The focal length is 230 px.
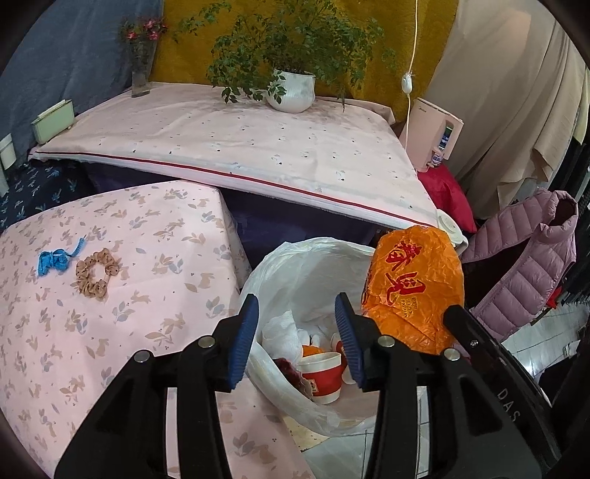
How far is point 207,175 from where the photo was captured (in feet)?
1.220

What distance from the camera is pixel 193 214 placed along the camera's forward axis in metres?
0.329

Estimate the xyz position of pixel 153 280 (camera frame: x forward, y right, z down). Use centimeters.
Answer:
(24.3, -17.9, 5.2)

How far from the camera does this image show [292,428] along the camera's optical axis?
17.3cm

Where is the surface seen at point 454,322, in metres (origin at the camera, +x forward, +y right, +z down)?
(0.126, 0.114, 0.060)

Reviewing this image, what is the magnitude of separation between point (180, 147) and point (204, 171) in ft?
0.288

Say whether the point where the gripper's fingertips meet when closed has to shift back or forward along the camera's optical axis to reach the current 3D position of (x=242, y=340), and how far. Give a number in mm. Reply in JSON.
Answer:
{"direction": "back", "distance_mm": 47}

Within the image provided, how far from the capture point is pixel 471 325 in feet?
0.367

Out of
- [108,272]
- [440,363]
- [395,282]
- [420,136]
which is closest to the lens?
[440,363]

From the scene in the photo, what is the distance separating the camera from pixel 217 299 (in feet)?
0.802

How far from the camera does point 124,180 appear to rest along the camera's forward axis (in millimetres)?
421

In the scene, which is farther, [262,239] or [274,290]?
[262,239]

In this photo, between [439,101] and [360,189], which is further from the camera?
[439,101]

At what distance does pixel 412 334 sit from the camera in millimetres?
146

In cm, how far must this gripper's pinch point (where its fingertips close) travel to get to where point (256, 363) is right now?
10.7

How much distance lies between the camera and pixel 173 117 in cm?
51.0

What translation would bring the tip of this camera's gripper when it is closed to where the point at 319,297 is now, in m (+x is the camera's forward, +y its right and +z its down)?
(0.267, 0.042, 0.071)

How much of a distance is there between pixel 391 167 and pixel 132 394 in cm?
59.5

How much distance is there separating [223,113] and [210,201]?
367mm

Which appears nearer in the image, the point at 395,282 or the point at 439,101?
the point at 395,282

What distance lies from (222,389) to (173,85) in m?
1.250

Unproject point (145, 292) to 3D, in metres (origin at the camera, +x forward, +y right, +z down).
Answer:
(0.229, -0.185, 0.066)

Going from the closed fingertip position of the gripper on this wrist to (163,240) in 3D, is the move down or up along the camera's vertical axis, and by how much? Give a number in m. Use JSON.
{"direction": "up", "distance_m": 0.033}

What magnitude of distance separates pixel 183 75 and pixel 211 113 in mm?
595

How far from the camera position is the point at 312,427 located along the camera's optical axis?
155 millimetres

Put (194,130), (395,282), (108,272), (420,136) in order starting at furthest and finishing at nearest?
1. (420,136)
2. (194,130)
3. (108,272)
4. (395,282)

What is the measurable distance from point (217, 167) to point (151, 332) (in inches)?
11.28
